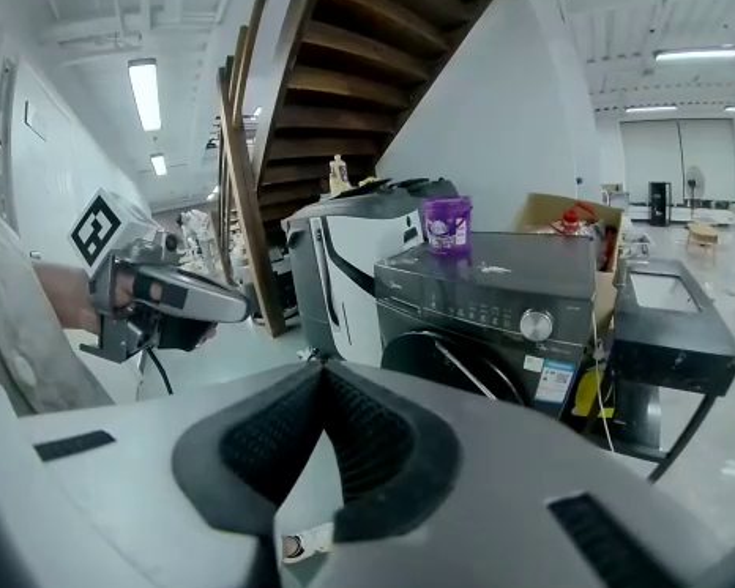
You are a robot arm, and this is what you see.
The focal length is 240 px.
Please tell me the depth of the surface at (496, 68) as seen from the camera. [feet] No need to be exact.
=> 4
Say the depth of the surface at (254, 358). [feet] No need to be exact.
=> 6
Which is closer: the surface at (489, 276), the surface at (302, 357)?
=> surface at (489, 276)
If I drew a straight line from the surface at (489, 276) to the surface at (496, 68), how long would it be? [feet] No need to be exact.
=> 6
The surface at (478, 89) further away than the surface at (180, 134)? True or false?
=> False.
What's the as-the-crow-flies distance from the surface at (478, 89) to the surface at (180, 134)? [feet] No need to be exact.
=> 13
